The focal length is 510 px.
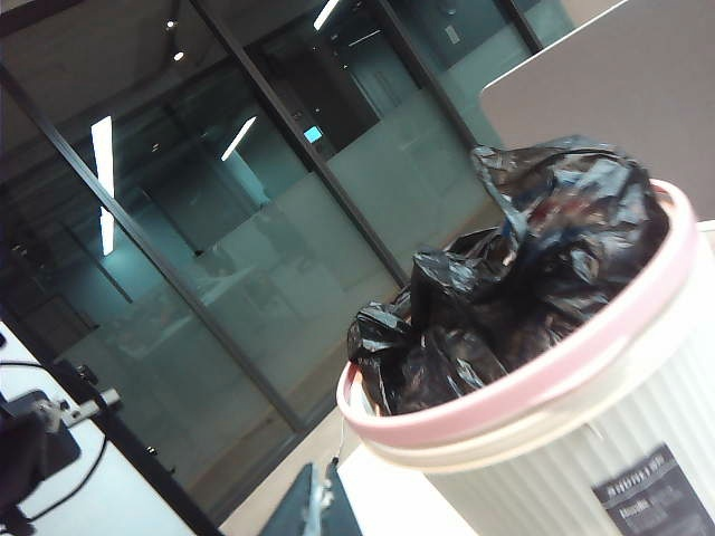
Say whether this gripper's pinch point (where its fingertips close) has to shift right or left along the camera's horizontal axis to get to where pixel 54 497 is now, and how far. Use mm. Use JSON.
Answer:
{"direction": "left", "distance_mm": 570}

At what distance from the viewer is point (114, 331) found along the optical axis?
2.693 meters

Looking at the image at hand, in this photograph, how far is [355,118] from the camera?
3.363m

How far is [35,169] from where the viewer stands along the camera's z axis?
8.964ft

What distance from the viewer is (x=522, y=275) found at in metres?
0.266

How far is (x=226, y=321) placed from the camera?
9.503 ft

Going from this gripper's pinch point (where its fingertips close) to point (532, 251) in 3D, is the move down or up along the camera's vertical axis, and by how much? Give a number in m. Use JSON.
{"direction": "up", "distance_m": 0.045}

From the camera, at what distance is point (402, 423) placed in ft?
0.851

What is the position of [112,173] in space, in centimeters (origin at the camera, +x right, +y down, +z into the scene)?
(-141.3, -52.2, 286.6)

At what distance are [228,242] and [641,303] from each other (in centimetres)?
287.8

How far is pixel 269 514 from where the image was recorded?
2462 millimetres

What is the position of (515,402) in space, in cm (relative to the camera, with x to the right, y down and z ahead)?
(6.8, 6.1, 22.8)

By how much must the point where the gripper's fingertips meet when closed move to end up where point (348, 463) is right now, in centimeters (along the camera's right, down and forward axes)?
(-1.7, 28.2, 72.7)

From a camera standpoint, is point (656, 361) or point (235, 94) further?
point (235, 94)

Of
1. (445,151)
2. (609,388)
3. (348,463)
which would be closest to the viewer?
(609,388)

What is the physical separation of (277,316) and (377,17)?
84.57 inches

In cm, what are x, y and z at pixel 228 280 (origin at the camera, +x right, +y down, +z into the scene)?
(-78.1, 8.3, 292.7)

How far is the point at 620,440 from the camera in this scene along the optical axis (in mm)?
245

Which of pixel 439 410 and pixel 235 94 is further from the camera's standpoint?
pixel 235 94

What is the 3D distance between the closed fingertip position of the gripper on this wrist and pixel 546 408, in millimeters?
161

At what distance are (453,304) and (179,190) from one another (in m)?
2.952

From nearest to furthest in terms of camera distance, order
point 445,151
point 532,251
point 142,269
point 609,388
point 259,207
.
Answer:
point 609,388
point 532,251
point 142,269
point 259,207
point 445,151

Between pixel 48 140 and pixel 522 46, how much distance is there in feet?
10.844

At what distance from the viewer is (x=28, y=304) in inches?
105.14

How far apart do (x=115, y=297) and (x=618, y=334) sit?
9.712 feet

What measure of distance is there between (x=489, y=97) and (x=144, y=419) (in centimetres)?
253.7

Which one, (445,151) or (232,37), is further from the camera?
(445,151)
